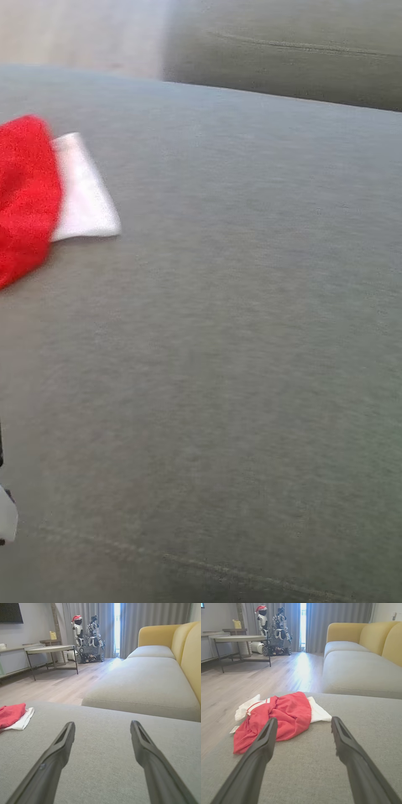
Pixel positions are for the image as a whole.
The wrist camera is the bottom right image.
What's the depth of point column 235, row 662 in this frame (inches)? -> 89.6 in
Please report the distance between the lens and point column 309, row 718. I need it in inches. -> 12.7 in
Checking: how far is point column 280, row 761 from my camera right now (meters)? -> 0.251 m
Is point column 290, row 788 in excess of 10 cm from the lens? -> yep
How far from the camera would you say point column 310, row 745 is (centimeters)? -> 27.8 cm
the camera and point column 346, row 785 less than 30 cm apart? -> yep
